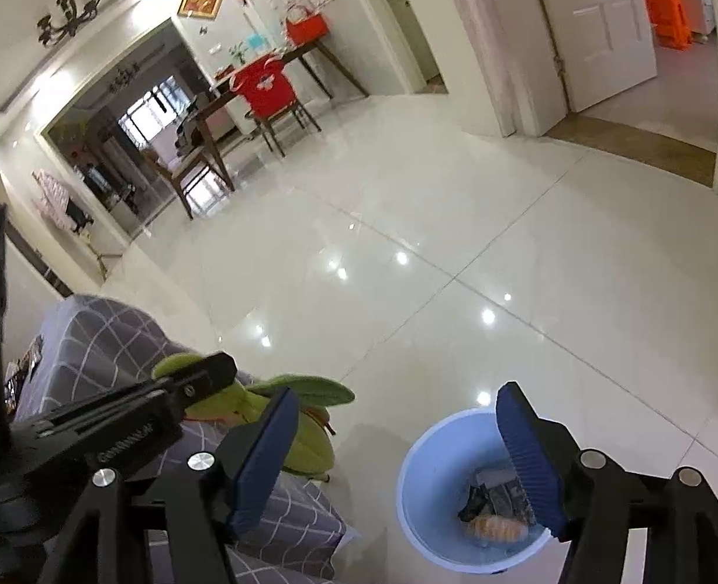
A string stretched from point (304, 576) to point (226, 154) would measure 4.38m.
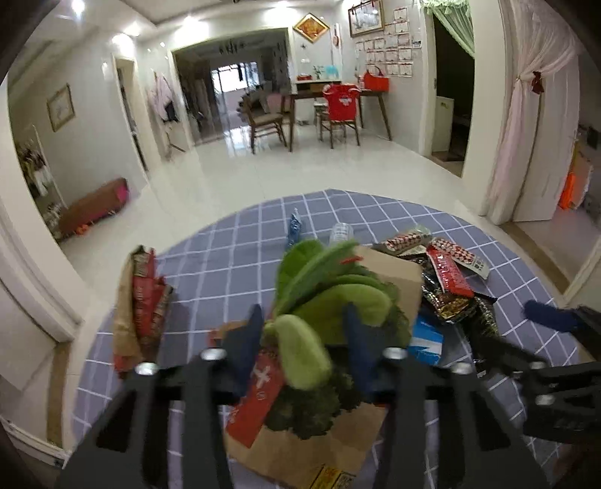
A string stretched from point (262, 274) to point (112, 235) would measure 2.37m.
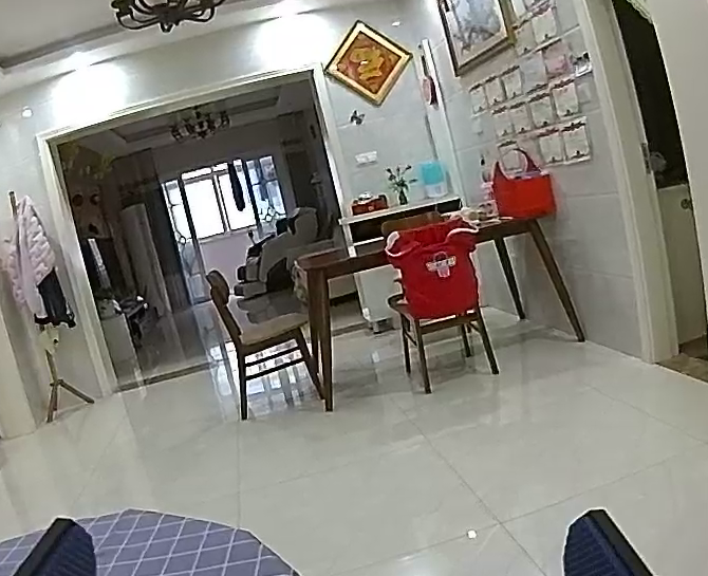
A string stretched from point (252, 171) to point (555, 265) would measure 2.85m.
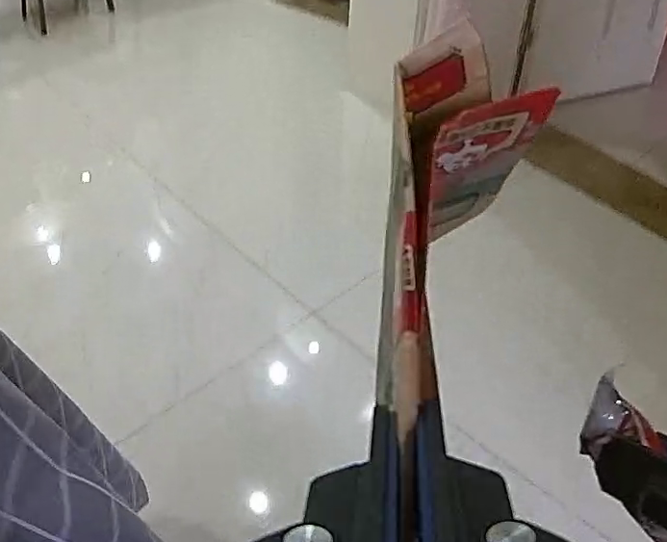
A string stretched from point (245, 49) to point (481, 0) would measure 0.99m.
